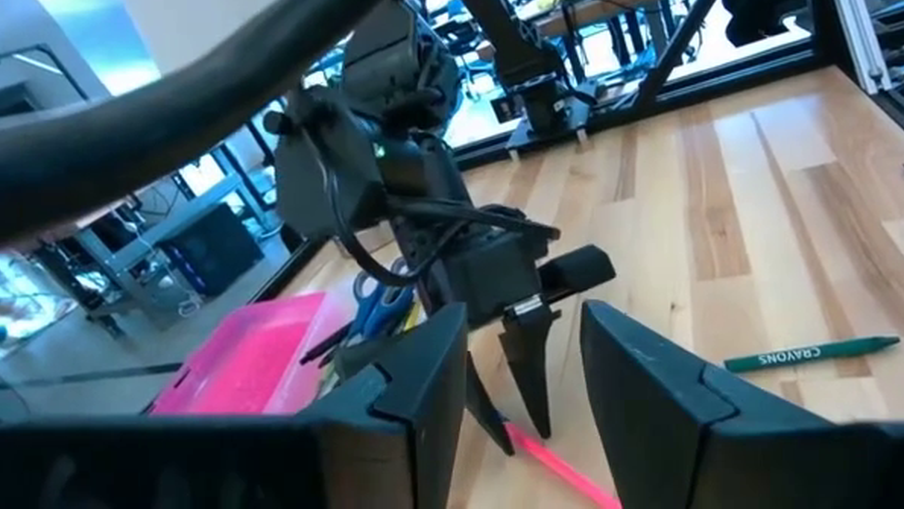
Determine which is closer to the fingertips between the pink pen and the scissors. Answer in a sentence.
Go with the pink pen.
